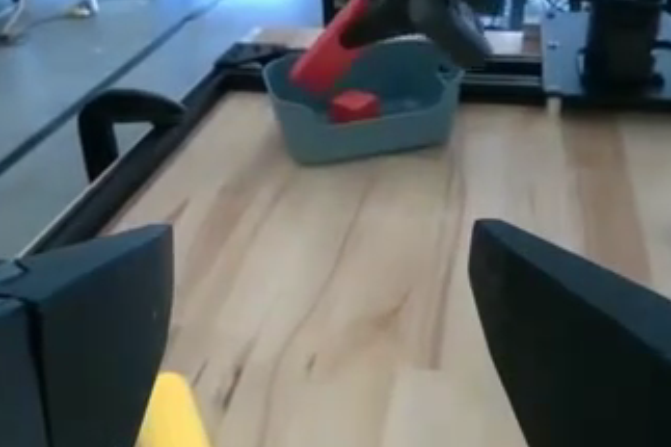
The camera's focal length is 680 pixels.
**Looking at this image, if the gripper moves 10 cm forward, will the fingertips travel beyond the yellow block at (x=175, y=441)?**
no

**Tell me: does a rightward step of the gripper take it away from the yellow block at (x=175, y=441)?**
yes

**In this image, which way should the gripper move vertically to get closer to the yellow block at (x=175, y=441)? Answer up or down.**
down

